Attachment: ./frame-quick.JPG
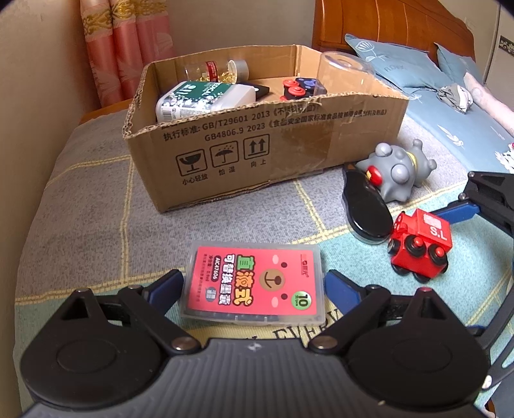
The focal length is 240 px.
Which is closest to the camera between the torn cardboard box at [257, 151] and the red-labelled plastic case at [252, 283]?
The red-labelled plastic case.
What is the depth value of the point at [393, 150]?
18.6 cm.
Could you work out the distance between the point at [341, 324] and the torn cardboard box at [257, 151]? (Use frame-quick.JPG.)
13.6 cm.
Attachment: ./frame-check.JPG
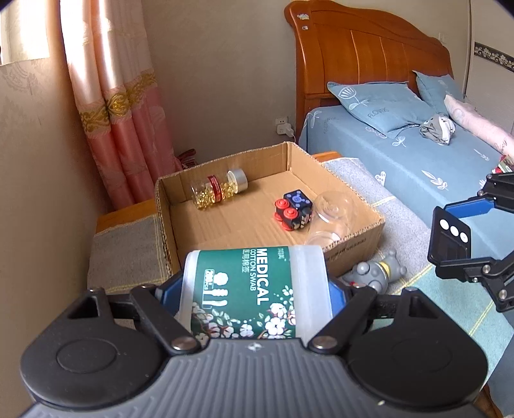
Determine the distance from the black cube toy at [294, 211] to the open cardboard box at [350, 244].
10.0 cm.
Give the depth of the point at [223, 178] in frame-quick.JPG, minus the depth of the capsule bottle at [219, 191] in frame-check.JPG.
-19.3 cm.
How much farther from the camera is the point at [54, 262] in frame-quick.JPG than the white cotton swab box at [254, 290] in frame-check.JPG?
3.2 cm.
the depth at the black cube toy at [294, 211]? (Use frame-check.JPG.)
32.4 cm.
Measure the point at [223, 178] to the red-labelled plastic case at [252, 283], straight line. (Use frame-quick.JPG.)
8.4 cm.
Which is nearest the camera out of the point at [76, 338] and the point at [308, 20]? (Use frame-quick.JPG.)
The point at [76, 338].
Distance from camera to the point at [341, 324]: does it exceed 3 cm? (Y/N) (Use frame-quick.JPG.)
Y.
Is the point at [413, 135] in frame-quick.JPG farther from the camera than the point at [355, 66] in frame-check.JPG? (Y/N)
N.
